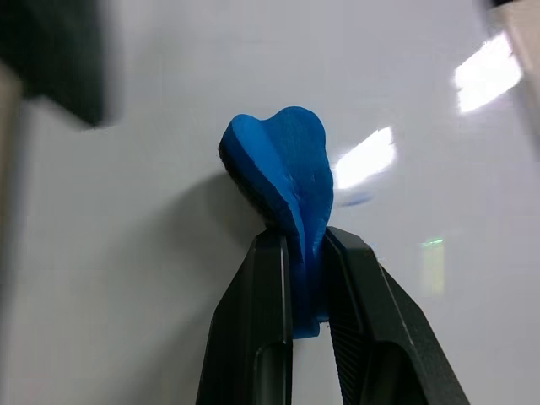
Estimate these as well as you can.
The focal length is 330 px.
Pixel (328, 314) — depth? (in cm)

Approximately 8.5 cm.

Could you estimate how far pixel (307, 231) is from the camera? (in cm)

Approximately 9.2 cm.

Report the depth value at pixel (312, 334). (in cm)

Approximately 8.8 cm.

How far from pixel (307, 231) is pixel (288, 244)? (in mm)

Approximately 7 mm.

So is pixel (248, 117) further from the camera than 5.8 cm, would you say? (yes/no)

Yes.

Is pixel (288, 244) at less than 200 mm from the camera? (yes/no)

Yes.

